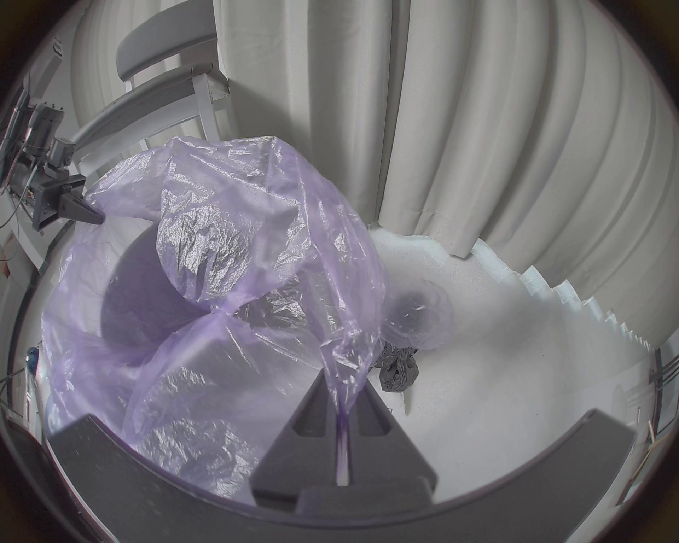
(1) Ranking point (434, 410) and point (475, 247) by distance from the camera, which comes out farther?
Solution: Point (475, 247) is the farther one.
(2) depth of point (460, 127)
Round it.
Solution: The camera is 26 centimetres from point (460, 127).
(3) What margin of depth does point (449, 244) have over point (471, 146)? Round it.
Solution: It's 17 centimetres deeper.
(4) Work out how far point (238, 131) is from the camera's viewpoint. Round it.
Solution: Estimated at 39 centimetres.
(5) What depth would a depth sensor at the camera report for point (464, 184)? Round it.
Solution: Point (464, 184) sits about 33 centimetres away.
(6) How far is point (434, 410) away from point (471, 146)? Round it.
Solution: 50 centimetres or so.
